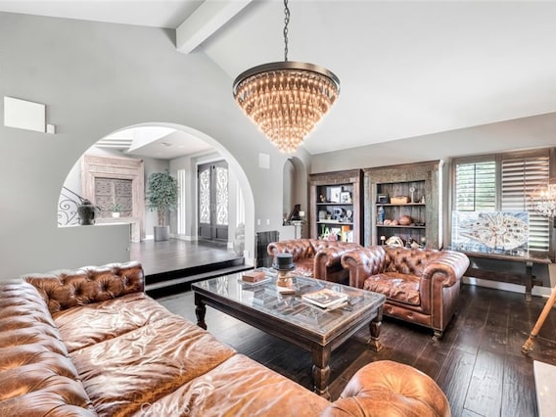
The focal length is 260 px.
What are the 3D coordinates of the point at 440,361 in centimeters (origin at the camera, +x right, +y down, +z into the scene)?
(146, 137, 231)

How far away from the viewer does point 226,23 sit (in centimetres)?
393

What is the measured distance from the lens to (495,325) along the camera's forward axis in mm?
2956

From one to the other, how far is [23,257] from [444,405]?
163 inches

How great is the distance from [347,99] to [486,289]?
12.8ft

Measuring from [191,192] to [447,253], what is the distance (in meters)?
7.68

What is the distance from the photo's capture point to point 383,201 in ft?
16.9

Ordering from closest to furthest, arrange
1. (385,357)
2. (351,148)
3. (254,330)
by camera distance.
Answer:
(385,357)
(254,330)
(351,148)

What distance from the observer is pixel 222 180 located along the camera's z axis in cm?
813

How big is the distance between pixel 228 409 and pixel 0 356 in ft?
3.01

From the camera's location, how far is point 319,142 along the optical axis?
6031 millimetres

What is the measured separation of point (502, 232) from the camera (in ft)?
13.1

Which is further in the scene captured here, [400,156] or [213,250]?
[213,250]

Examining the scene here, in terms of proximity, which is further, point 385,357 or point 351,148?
point 351,148

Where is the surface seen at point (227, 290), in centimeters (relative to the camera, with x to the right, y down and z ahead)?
(-51, 84, 271)

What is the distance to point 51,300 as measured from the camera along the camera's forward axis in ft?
7.41

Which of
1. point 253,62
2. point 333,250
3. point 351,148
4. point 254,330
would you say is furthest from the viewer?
point 351,148

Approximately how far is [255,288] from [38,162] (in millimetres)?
2970

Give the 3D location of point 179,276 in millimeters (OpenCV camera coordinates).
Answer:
(-1685, 1173, 4591)

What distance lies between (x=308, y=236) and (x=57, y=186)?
4.71m

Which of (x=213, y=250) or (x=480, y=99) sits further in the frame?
(x=213, y=250)

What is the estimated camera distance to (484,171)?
420cm

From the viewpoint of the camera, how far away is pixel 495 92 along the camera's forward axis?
3560 mm
